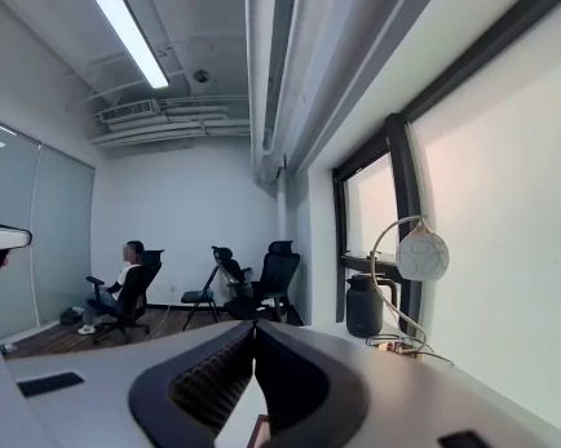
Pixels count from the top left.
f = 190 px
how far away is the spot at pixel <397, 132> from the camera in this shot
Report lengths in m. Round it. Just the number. 0.97
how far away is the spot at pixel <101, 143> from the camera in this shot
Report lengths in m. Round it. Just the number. 2.23
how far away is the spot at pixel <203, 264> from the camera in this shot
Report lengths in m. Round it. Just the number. 2.71
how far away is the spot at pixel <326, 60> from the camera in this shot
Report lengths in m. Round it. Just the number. 0.85
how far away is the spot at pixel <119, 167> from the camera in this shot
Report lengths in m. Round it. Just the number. 2.59
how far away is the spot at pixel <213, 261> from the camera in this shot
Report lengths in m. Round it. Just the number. 2.74
